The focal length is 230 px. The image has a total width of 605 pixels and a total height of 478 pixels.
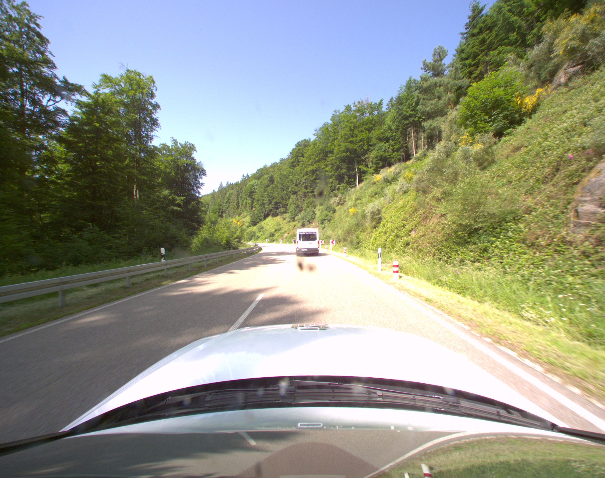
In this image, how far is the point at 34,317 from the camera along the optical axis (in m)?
4.75

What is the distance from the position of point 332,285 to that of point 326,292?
0.97 metres

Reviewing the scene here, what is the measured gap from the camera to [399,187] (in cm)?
2648

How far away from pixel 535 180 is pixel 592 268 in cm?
470

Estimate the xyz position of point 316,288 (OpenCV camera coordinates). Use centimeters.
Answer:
(31, 156, 702)

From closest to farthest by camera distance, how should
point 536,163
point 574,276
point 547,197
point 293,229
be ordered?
point 574,276 < point 547,197 < point 536,163 < point 293,229

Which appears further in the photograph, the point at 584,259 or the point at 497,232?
the point at 497,232

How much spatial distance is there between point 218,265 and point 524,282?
14.2m

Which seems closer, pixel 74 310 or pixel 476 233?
pixel 74 310

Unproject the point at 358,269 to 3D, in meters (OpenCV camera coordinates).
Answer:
(2.52, 1.54, 11.02)

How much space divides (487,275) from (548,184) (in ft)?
12.7

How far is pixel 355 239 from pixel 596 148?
62.2ft

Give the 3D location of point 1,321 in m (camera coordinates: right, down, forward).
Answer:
(-6.05, 1.64, 4.49)

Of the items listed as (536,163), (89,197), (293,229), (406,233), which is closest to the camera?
(536,163)

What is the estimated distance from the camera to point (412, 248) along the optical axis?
13.4 m

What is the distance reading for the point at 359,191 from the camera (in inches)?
1968

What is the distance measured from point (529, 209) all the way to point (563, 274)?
292cm

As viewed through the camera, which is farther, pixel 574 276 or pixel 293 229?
pixel 293 229

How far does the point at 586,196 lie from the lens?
5.54 meters

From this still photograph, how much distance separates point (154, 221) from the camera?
17025 mm

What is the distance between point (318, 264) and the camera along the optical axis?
13709 mm

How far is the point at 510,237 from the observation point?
23.6ft

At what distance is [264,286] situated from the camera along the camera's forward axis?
751 cm
